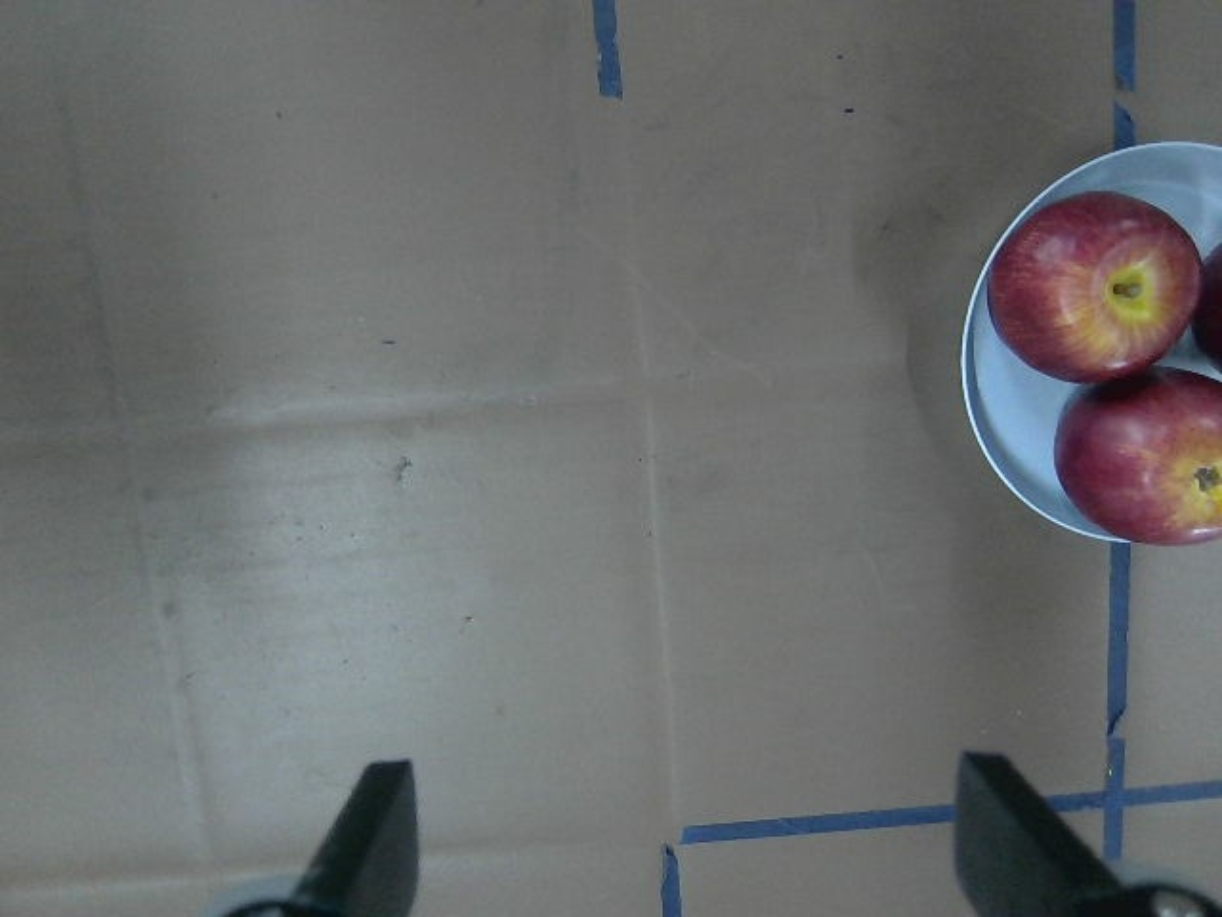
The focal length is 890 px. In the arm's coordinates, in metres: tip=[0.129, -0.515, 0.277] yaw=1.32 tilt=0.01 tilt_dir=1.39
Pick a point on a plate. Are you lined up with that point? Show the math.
Plate: at (1005, 442)
Spot straight below the gripper: (635, 520)
Offset right in the picture ≈ 0.178 m
Offset up in the picture ≈ 0.035 m
Picture right, in the arm's axes = (cos(yaw), sin(yaw)) = (cos(1.32), sin(1.32)) = (0.248, 0.969)
Picture up, in the arm's axes = (-sin(yaw), cos(yaw)) = (-0.969, 0.248)
Move = offset right * picture right + offset up * picture up = 0.178 * (0.248, 0.969) + 0.035 * (-0.969, 0.248) = (0.010, 0.181) m
Target = tip + move = (0.129, -0.515) + (0.010, 0.181) = (0.139, -0.334) m
Length of the move = sqrt(0.010^2 + 0.181^2) = 0.181 m
Lined up (within 0.02 m)? 0.181 >= 0.02, so no
